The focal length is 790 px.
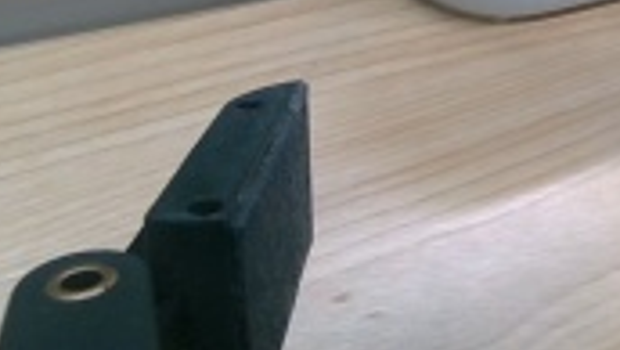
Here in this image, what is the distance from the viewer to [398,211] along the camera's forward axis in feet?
0.49

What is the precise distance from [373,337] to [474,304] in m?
0.02

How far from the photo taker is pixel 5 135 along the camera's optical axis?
15.5 centimetres

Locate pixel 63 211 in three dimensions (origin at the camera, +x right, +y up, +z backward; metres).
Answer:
(-0.043, -0.006, -0.146)

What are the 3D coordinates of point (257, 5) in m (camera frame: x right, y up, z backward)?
(-0.011, 0.039, -0.181)

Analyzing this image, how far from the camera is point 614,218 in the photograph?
0.15m

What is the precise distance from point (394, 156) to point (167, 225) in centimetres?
9.1

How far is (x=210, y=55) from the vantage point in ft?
0.56

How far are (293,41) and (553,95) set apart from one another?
6.0cm

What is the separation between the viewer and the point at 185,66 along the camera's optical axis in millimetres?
168

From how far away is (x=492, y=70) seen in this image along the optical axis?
0.17 metres

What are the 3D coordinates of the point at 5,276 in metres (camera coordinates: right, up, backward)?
(-0.049, -0.016, -0.139)

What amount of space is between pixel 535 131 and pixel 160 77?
0.261ft

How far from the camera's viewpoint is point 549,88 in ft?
0.56

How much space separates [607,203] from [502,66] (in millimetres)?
41

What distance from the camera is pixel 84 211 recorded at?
5.76 inches

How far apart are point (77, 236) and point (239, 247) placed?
79mm

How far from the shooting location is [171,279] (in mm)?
74
